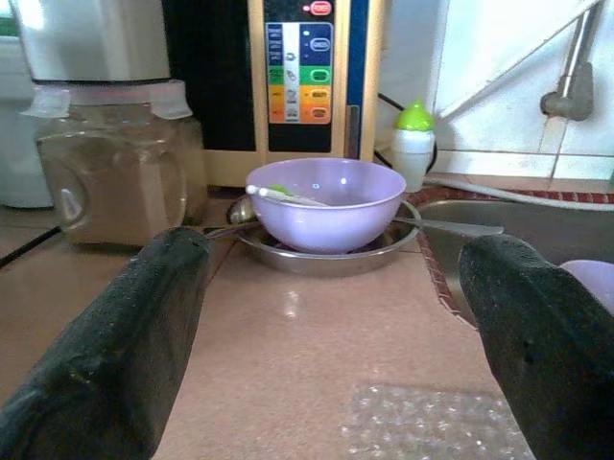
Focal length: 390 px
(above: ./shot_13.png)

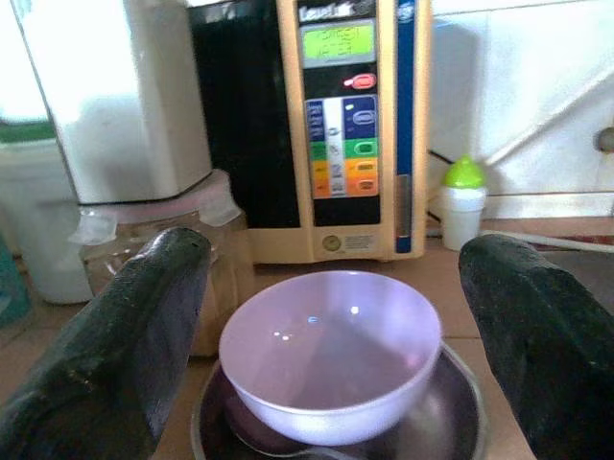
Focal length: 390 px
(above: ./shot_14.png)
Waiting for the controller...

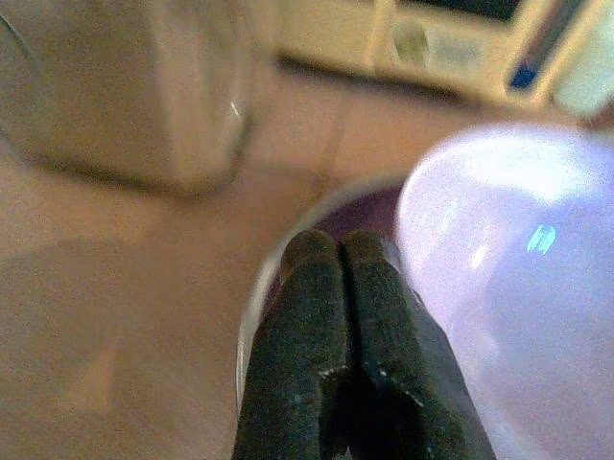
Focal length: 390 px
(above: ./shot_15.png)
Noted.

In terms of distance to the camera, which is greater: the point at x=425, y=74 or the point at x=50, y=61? point at x=425, y=74
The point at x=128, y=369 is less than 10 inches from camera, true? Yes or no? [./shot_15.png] yes
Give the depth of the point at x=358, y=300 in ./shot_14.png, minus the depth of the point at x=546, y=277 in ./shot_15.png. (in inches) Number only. 5.8
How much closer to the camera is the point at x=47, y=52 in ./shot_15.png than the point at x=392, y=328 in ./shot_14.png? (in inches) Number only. 6.3
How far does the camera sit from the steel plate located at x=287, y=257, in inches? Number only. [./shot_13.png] 12.1
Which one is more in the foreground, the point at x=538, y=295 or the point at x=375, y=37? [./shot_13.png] point at x=538, y=295
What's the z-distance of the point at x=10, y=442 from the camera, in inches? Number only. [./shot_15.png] 4.9
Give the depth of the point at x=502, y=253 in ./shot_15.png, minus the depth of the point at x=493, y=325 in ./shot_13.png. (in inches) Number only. 3.7
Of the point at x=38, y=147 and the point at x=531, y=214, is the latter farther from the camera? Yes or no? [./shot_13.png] yes
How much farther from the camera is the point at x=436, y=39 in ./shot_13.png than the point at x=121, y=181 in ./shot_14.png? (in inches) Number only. 10.5
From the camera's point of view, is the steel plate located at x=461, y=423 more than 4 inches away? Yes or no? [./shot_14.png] yes
